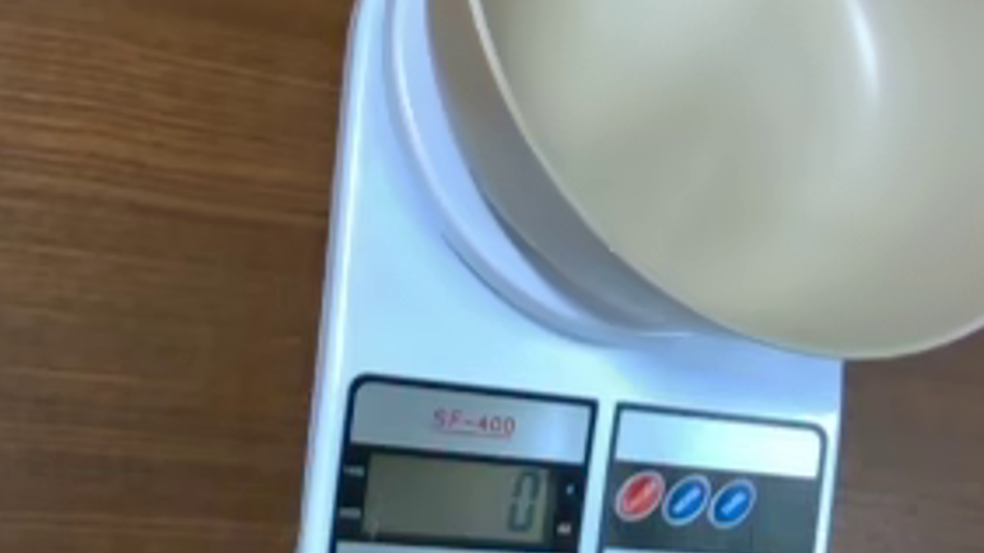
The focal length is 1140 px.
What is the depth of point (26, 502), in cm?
27.3
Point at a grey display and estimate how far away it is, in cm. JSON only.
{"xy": [442, 498], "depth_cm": 28.6}
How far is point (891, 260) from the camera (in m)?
0.276
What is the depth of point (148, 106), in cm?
29.4
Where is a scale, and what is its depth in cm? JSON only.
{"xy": [569, 456], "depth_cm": 29.6}
